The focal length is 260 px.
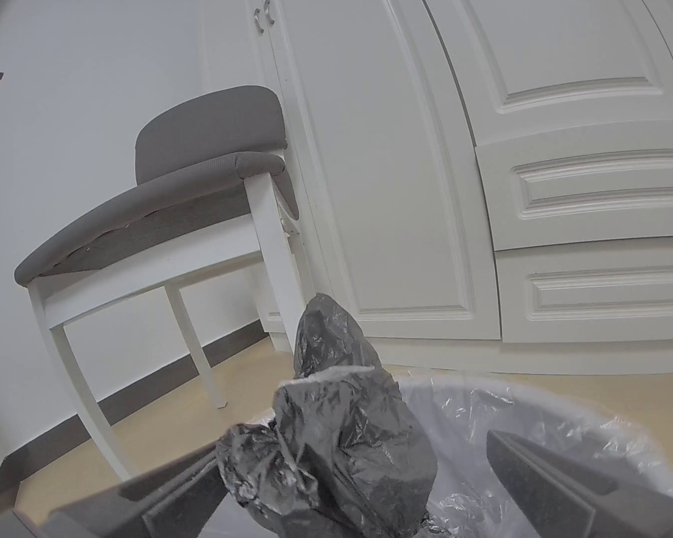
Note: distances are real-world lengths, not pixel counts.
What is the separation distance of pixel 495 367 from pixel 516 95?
0.518 meters

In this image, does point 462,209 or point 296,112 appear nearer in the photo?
point 462,209

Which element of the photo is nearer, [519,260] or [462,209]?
[519,260]

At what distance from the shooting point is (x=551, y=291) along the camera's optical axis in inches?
14.06

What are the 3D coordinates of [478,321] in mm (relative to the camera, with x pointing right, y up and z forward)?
(281, -98, 456)

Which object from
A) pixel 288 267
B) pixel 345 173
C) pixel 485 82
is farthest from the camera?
pixel 345 173

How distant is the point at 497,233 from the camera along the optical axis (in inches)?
15.52

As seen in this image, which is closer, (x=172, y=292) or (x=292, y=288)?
(x=292, y=288)

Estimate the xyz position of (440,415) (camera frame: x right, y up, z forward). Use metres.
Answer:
(0.061, -0.085, 0.129)

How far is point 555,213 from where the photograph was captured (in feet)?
1.068

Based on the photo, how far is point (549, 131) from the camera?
11.95 inches

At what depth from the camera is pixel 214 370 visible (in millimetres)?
912

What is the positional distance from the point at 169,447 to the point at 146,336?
468 mm

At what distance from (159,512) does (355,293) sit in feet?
1.978

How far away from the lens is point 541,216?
341 mm

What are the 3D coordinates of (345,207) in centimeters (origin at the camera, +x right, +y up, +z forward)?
(1.9, 14.1, 59.3)

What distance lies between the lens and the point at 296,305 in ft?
0.832

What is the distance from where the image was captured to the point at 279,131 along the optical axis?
1.899ft

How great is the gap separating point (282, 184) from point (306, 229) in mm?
408

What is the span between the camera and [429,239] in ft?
1.598

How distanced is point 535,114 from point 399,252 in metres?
0.359

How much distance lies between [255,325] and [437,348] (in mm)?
861

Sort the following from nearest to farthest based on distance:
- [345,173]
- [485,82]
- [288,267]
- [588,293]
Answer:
[288,267]
[588,293]
[485,82]
[345,173]
